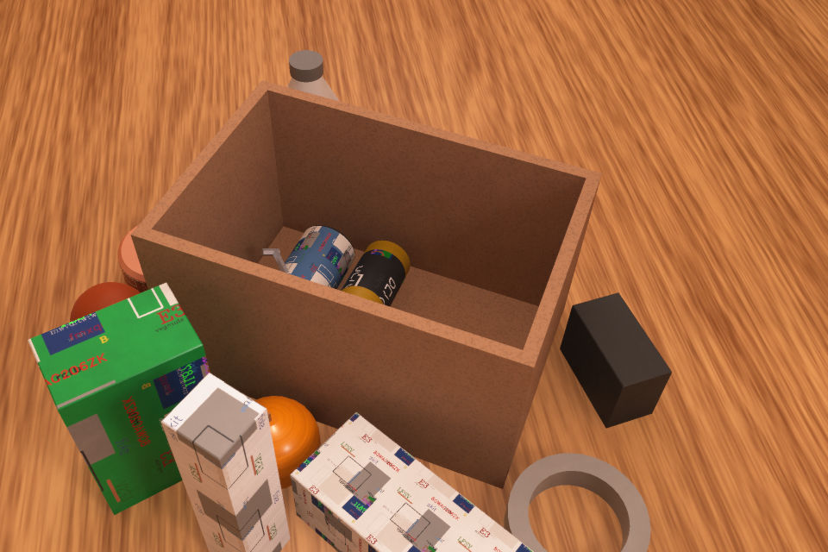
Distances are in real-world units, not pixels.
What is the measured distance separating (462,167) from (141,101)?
0.462 m

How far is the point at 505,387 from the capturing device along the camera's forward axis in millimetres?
560

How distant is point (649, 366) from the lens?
0.665 meters

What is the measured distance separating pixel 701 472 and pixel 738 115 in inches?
19.39

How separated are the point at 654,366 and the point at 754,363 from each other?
0.144 m

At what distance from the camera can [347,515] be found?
571mm

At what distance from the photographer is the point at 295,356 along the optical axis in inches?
24.90

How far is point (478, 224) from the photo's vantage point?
73.3 centimetres

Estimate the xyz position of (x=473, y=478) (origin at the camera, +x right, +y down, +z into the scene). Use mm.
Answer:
(48, 162, 666)

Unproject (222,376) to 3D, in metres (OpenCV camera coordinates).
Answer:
(-0.161, 0.085, 0.699)

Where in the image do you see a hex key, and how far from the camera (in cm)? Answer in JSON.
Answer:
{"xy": [277, 257], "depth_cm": 73.5}

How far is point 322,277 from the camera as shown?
735 mm

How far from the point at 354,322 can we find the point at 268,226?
263 mm

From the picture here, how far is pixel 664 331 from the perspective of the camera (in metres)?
0.771

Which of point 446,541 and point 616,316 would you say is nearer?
point 446,541

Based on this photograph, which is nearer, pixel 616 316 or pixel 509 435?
pixel 509 435

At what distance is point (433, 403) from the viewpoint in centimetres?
60.8

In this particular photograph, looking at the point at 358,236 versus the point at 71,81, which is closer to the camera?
the point at 358,236
